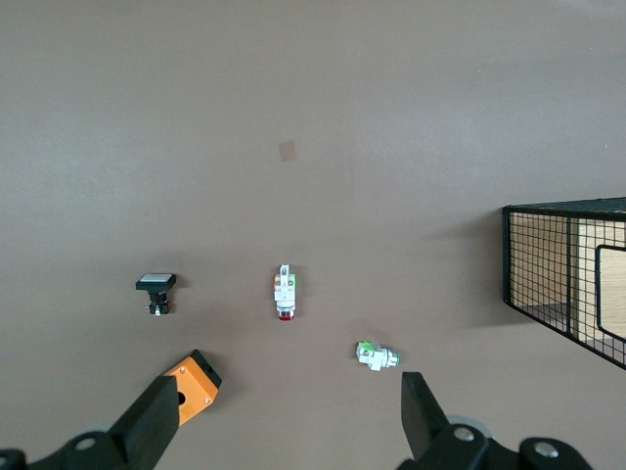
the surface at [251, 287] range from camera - 59.2 centimeters
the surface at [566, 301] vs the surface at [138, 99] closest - the surface at [566, 301]
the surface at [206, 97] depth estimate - 55.4 centimeters
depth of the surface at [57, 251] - 57.9 centimeters
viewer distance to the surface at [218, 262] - 58.6 centimeters
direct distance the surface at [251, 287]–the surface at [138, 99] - 32.6 centimeters
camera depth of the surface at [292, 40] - 54.6 centimeters
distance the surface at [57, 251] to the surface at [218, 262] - 24.9 centimeters
